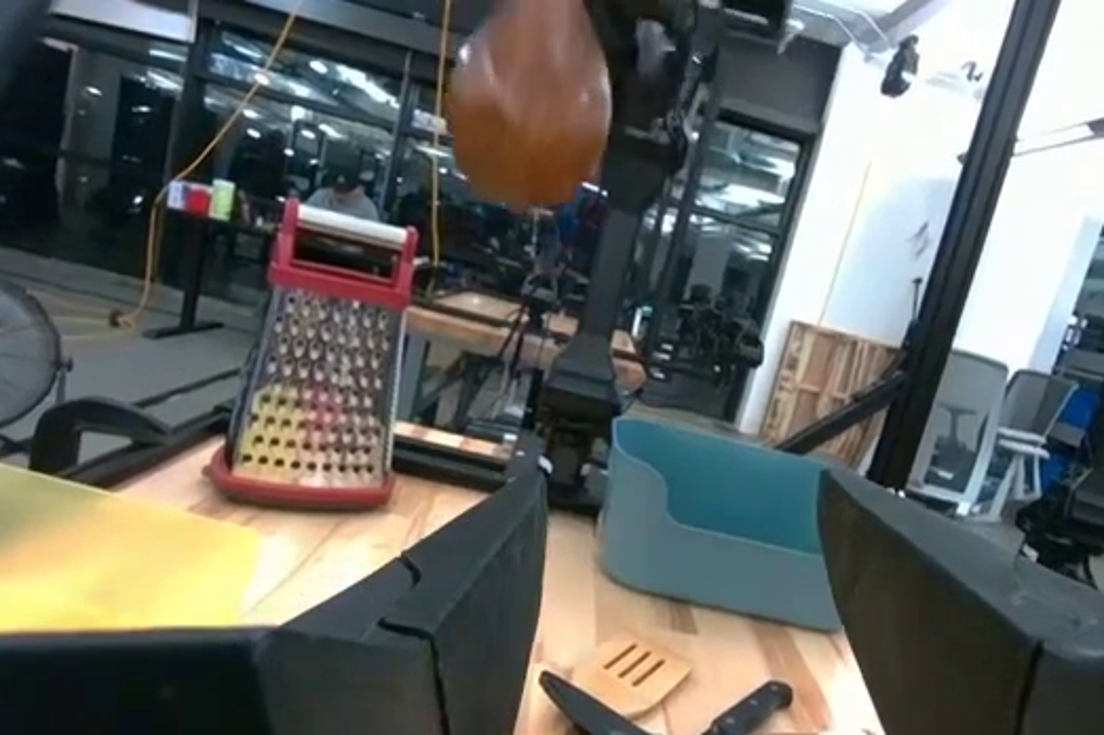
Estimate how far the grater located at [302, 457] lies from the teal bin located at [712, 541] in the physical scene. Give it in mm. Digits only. 361
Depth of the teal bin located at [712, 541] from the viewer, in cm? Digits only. 58
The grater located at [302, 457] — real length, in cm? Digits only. 25
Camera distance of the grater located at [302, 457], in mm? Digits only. 591
